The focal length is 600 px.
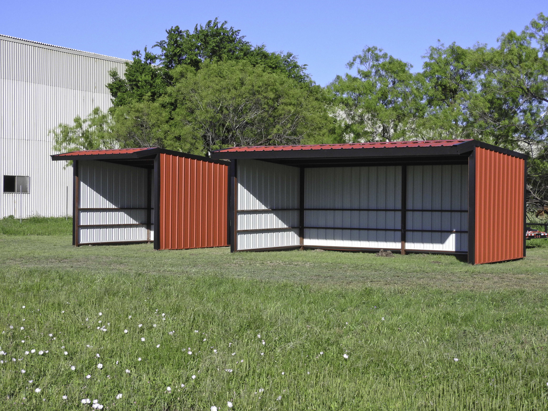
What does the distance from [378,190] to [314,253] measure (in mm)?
2855

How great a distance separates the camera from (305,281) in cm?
954

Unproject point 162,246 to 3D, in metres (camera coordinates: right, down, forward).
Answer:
(-3.00, 1.09, 16.19)

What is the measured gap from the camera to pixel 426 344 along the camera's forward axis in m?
5.43

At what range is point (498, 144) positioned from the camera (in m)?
28.1

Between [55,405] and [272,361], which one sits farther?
[272,361]

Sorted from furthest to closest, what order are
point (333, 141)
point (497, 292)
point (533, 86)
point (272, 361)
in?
point (333, 141) > point (533, 86) > point (497, 292) > point (272, 361)

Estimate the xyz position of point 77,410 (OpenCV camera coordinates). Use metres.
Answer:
(-1.28, 1.34, 3.92)

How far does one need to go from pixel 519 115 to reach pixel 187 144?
16.5 meters

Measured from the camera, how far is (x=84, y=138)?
3100 cm

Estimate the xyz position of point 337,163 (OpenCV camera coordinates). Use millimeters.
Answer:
(1789, -1181, 16969)

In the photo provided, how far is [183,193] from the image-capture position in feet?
55.5

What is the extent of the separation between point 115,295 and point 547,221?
21507 mm

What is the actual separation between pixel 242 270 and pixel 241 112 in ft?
64.4

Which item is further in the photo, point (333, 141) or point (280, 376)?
point (333, 141)

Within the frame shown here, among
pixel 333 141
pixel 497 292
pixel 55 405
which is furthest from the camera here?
pixel 333 141

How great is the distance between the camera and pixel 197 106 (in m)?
29.8

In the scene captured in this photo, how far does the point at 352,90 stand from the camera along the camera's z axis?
35906 millimetres

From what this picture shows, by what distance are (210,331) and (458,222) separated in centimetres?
1142

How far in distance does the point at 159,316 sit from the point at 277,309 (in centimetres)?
132

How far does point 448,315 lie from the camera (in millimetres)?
6559

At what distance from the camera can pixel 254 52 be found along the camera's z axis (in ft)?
124

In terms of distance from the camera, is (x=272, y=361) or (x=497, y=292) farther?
(x=497, y=292)
